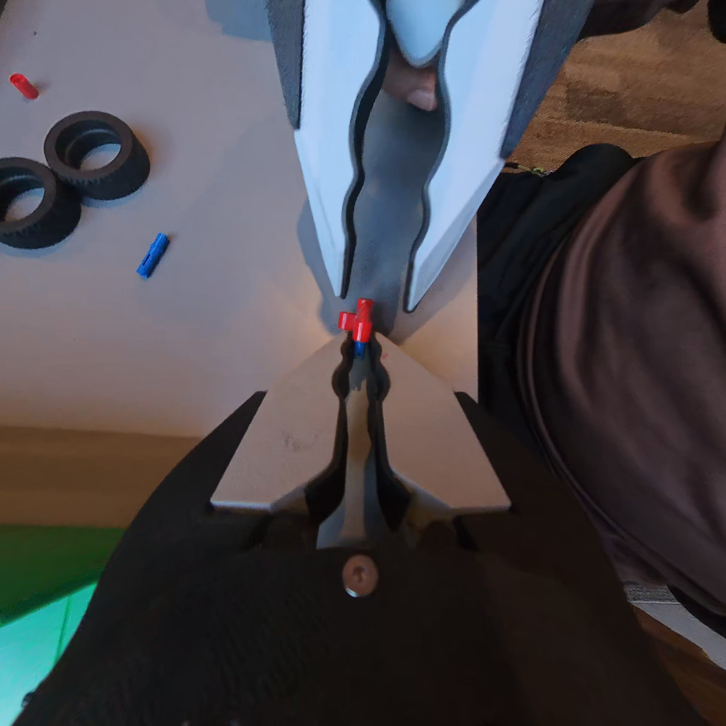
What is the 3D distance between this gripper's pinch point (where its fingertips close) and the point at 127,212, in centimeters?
14.2

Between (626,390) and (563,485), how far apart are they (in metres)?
0.101

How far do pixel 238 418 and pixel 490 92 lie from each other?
0.414ft

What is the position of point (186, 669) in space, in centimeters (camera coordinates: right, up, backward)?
(-2.4, -4.1, -4.1)

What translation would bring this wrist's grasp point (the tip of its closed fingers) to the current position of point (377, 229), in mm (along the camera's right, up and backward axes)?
(9, 60, -19)

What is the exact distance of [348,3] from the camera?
0.093 metres

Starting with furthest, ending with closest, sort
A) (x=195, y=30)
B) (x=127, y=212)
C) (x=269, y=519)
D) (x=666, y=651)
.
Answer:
1. (x=666, y=651)
2. (x=195, y=30)
3. (x=127, y=212)
4. (x=269, y=519)

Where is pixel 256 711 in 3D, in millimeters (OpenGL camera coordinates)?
(-13, -43, -38)

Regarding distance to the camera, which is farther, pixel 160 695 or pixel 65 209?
pixel 65 209

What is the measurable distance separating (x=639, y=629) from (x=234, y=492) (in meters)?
0.075

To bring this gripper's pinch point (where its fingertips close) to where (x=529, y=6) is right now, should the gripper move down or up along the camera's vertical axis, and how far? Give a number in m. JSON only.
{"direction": "up", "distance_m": 0.086}

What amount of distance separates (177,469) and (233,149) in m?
0.182

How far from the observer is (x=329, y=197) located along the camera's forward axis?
11.8 cm

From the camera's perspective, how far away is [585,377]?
0.671ft

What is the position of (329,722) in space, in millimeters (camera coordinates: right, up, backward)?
(-4, -43, -37)

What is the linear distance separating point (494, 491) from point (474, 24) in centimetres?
13.0

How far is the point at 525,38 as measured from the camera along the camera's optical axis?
89 millimetres

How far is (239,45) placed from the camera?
0.616 ft

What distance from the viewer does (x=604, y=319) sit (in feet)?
0.657

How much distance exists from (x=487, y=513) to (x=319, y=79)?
13.8cm

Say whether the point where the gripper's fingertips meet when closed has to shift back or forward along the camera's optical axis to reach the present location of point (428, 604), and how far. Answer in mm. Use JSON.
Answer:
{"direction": "back", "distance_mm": 106}

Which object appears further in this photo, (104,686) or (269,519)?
(269,519)

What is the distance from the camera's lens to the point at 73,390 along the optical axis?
14.4cm

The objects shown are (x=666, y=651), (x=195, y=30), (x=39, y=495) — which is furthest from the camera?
(x=666, y=651)

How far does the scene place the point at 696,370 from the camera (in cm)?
15.8

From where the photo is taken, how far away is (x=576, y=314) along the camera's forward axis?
0.709 ft

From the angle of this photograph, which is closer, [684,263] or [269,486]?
[269,486]
